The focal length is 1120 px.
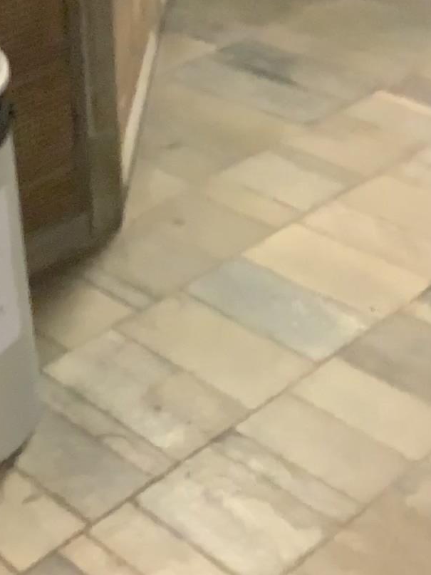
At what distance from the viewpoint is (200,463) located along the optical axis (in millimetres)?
2031

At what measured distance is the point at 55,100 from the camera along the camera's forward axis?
8.05ft

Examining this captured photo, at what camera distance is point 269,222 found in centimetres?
275

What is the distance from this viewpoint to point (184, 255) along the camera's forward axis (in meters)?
2.63

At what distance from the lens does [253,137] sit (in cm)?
314

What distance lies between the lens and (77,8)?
7.81ft

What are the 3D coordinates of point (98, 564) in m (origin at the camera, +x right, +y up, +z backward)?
(-0.19, -0.45, -1.82)

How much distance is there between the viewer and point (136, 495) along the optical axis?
1.96m

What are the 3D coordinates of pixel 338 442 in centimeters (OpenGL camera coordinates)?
(22, -28, -208)

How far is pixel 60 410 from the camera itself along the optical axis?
2.15 m

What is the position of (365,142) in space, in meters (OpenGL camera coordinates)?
(0.41, 0.40, -3.12)

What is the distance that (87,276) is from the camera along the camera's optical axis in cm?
256
